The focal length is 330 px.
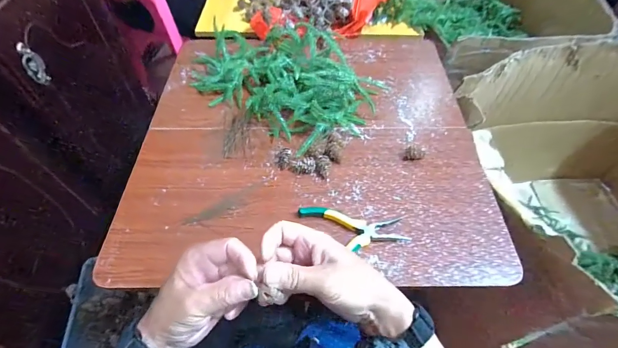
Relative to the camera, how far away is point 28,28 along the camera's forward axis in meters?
0.66

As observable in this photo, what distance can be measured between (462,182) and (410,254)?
0.16m

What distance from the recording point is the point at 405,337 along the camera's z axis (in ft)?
1.00

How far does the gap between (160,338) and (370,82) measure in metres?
0.57

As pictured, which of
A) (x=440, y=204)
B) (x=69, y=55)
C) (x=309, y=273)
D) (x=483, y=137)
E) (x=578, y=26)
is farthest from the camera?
(x=578, y=26)

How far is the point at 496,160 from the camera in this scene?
0.63 meters

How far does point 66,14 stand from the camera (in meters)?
0.77

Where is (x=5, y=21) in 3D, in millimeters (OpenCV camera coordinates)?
(-563, -283, 610)

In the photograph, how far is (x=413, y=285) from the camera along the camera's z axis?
17.08 inches

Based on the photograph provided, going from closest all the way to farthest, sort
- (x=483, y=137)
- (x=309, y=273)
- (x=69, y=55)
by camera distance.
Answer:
(x=309, y=273)
(x=483, y=137)
(x=69, y=55)

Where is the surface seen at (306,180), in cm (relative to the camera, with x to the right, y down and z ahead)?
(-0.4, 1.1, 53.3)

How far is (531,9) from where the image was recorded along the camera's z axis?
127.9 cm

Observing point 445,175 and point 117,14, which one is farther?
point 117,14

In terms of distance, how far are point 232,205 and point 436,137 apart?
369 mm

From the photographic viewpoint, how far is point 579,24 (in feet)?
3.97

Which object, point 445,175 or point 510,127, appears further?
point 510,127

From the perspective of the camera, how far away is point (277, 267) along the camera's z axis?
31.0cm

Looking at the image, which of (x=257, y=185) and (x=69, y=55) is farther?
(x=69, y=55)

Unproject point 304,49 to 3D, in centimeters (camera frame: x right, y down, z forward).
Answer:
(-0.9, -24.0, 63.5)

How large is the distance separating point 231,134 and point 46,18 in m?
0.51

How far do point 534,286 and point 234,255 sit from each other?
19.92 inches

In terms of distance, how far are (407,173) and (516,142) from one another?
30.30 inches

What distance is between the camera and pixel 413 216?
0.50m
